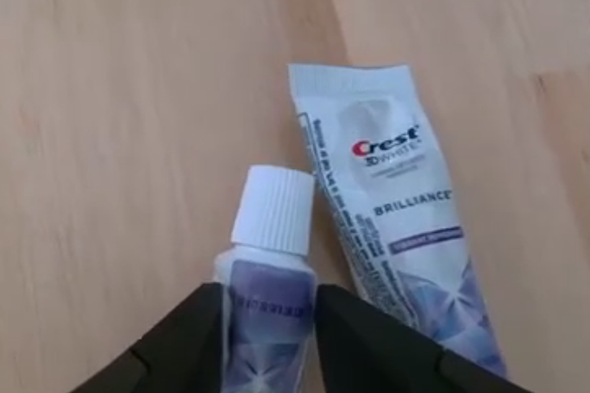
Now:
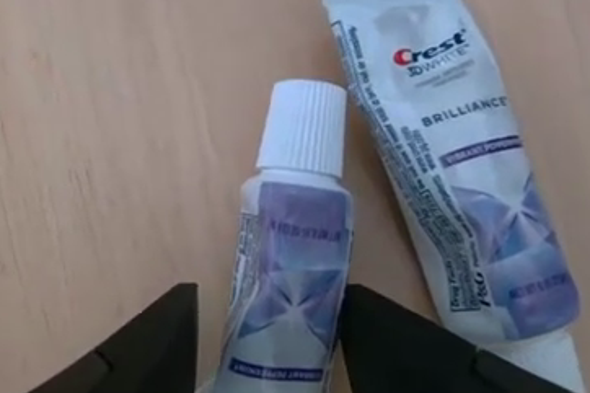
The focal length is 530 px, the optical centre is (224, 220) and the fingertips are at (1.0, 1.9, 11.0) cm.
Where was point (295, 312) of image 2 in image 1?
[259, 381]
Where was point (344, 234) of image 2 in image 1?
[307, 310]
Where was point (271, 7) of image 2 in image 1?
[245, 88]
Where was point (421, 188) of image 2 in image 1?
[371, 270]
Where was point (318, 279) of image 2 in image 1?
[282, 351]
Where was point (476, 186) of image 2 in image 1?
[420, 273]
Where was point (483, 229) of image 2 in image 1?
[423, 311]
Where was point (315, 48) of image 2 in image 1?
[284, 128]
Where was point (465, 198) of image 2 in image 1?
[409, 283]
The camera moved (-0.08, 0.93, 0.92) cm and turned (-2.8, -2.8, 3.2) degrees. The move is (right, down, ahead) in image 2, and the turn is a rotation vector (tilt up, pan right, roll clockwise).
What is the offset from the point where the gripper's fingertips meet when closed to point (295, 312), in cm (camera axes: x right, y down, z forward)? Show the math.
Match in image 1: (259, 381)
Lens distortion: small
With the camera's turn undone = (259, 381) rotated by (2.8, 2.8, -3.2) degrees = (293, 351)
Parallax in y = 351 − 312 = 39 px
Pixels from centre = 351 − 220 = 131 px
Depth = (focal length × move down − pixels from centre × move ahead) ÷ parallax = (530 × 0.93 − 131 × 0.92) ÷ 39 = (492.9 − 120.52) ÷ 39 = 372.38 ÷ 39 = 9.5 cm
Right of the camera = (x − centre x) × depth ÷ focal length = (295 − 224) × 9.5 ÷ 530 = 1.3 cm
Down from the camera = (y − centre y) × depth ÷ focal length = (312 − 220) × 9.5 ÷ 530 = 1.6 cm
Offset = (right, down, depth) − fingertips = (1.3, 1.6, 9.5) − (1.0, 1.9, 11.0) = (0.3, -0.3, -1.5) cm
Between the fingers? yes
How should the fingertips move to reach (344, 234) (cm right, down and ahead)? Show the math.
Match in image 1: (307, 310)
Lens distortion: small
With the camera's turn undone = (307, 310) rotated by (2.8, 2.8, -3.2) degrees = (337, 279)
Parallax in y = 279 − 234 = 45 px
Pixels from centre = 279 − 220 = 59 px
Depth = (focal length × move down − pixels from centre × move ahead) ÷ parallax = (530 × 0.93 − 59 × 0.92) ÷ 45 = (492.9 − 54.28) ÷ 45 = 438.62 ÷ 45 = 9.7 cm
Right of the camera = (x − centre x) × depth ÷ focal length = (344 − 224) × 9.7 ÷ 530 = 2.2 cm
Down from the camera = (y − centre y) × depth ÷ focal length = (234 − 220) × 9.7 ÷ 530 = 0.3 cm
Offset = (right, down, depth) − fingertips = (2.2, 0.3, 9.7) − (1.0, 1.9, 11.0) = (1.2, -1.6, -1.3) cm
Between the fingers? no
